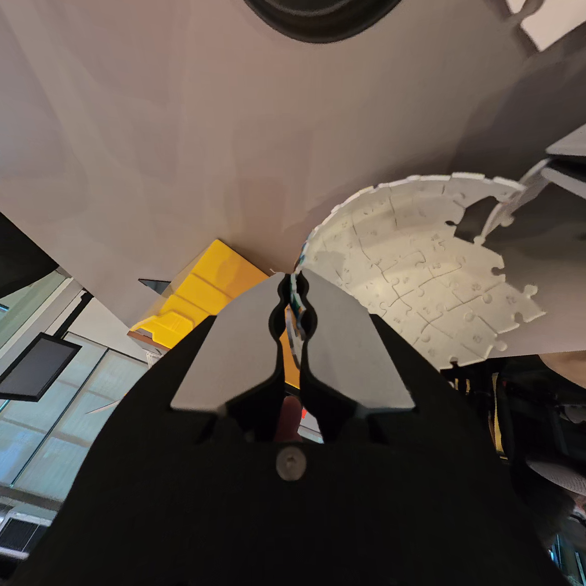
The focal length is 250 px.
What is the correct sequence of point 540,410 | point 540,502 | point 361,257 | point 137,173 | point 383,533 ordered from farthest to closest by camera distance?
point 540,410, point 540,502, point 137,173, point 361,257, point 383,533

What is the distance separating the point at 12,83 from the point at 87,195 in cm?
11.2

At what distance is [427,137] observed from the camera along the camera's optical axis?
4.72 inches

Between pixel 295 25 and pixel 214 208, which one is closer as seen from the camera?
pixel 295 25

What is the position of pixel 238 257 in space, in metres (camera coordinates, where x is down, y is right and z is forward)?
(-0.039, -0.060, 0.271)

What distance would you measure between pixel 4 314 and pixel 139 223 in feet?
17.301

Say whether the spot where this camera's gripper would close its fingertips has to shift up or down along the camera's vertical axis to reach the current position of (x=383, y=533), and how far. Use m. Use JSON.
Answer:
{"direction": "down", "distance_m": 0.050}

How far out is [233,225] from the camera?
23.4cm

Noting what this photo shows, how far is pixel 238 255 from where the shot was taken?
0.889ft

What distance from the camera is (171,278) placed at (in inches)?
16.84

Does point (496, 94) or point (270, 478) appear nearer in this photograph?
point (270, 478)

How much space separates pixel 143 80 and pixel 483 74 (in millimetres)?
173

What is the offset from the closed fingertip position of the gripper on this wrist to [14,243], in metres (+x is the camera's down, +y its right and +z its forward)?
(-0.148, -0.887, 0.640)

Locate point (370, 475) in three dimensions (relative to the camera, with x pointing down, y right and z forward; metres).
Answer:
(0.035, 0.015, 0.047)

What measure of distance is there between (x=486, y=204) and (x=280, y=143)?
4.81 inches

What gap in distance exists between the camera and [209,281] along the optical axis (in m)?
0.241

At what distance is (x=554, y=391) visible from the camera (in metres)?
1.475

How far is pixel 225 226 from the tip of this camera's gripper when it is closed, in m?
0.130

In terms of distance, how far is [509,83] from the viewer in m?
0.095

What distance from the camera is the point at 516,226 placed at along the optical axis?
14.1 centimetres

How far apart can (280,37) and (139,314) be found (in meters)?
0.961

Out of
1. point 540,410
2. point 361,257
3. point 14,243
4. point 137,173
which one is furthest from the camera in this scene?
point 540,410

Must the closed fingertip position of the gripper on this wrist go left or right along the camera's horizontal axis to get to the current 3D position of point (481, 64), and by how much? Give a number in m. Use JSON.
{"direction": "right", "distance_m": 0.071}

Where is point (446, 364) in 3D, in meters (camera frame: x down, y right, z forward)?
(0.046, 0.100, 0.160)

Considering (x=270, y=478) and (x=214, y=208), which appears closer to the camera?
(x=270, y=478)

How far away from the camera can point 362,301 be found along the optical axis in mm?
185

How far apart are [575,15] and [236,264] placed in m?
0.247
